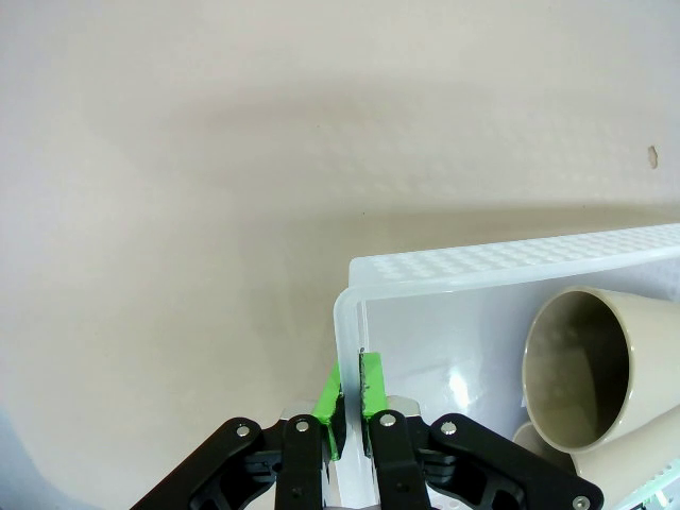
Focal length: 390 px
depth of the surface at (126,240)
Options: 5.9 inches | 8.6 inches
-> 8.6 inches
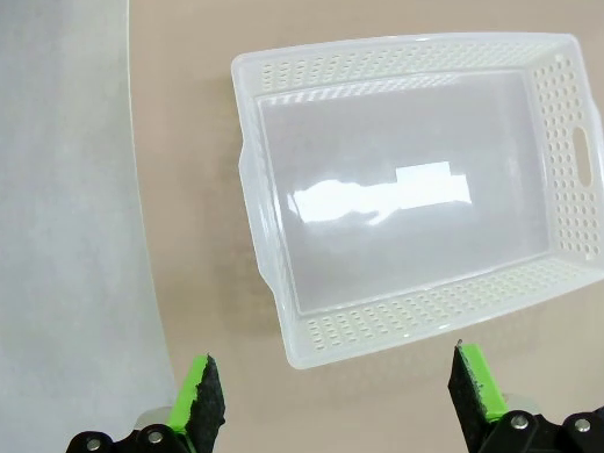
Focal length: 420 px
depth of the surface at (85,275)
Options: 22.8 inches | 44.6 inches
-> 44.6 inches
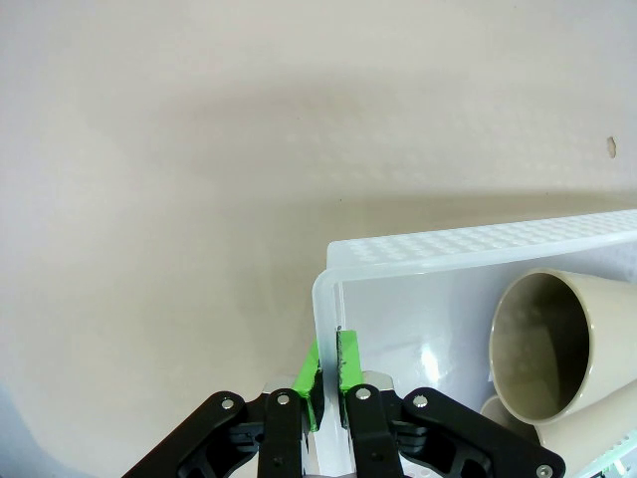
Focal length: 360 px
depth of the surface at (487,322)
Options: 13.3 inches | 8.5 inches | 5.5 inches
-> 8.5 inches
